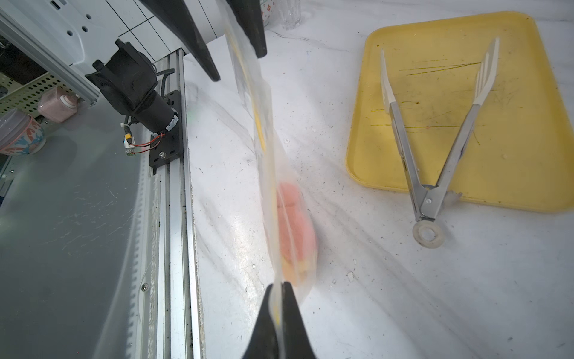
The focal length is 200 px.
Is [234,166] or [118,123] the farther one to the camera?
[118,123]

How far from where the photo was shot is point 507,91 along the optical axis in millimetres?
259

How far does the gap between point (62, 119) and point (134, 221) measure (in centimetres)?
51.8

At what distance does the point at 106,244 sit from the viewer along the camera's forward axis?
335 millimetres

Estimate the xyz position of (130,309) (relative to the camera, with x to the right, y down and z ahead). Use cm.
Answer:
(-20.0, 16.4, 27.1)

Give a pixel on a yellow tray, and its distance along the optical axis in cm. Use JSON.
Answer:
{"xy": [511, 61], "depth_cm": 27.6}

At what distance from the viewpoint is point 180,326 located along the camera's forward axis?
243 mm

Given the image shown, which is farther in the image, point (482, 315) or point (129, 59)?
point (129, 59)

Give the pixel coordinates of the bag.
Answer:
(264, 140)

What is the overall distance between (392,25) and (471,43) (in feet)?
0.400

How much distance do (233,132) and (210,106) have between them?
0.335 ft

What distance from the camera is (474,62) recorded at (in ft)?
0.955

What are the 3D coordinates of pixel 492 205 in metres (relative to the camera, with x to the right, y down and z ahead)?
(0.221, 0.025, 0.207)

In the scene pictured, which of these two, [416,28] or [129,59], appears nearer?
[129,59]

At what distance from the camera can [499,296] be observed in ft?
0.587

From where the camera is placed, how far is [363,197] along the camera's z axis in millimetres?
253

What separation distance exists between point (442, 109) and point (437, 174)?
0.097m

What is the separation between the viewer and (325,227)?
249 millimetres

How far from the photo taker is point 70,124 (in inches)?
22.61
